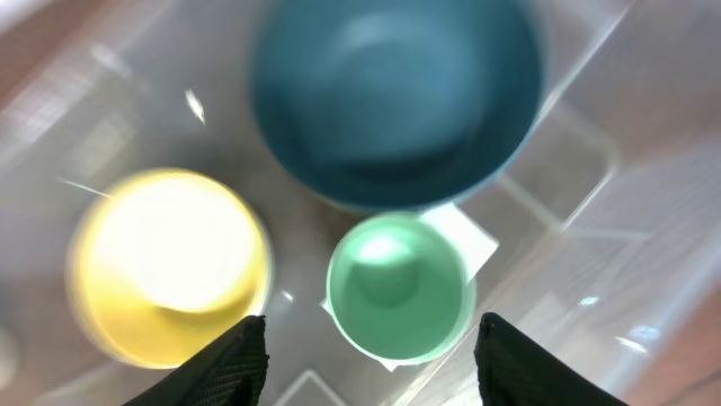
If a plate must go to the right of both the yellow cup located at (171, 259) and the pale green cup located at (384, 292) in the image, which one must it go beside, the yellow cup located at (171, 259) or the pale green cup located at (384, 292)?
the pale green cup
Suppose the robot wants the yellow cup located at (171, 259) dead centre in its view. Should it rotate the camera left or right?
left
